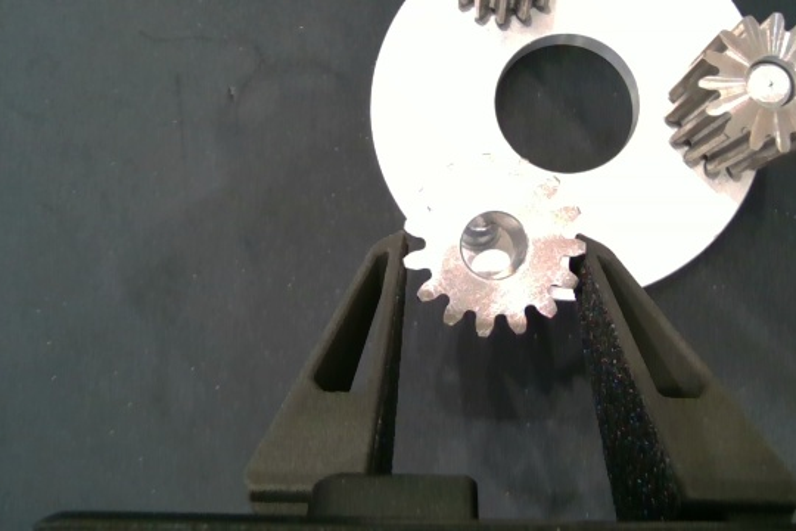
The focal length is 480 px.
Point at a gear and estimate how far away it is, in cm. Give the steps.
Pixel: (751, 96)
Endpoints: (721, 34), (784, 154)
Span in the image = sqrt((784 - 721)**2 + (154 - 34)**2) = 136 px
Physical span ~ 4.1 cm
Distance = focal length * physical span / span in the image = 480 * 4.1 / 136 = 14.5 cm
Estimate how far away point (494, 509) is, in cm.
17.1
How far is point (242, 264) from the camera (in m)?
0.180
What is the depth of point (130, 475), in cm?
17.4
